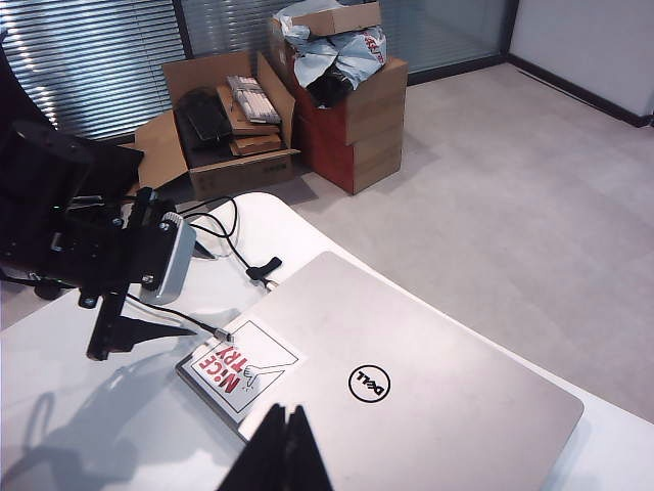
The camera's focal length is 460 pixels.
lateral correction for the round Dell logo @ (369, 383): Right by 3.9 cm
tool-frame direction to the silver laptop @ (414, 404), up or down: Down
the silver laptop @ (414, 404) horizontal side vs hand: Right
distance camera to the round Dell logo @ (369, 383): 44.5 cm
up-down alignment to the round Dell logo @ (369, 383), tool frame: Down by 26.4 cm
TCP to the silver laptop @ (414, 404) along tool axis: 22.6 cm
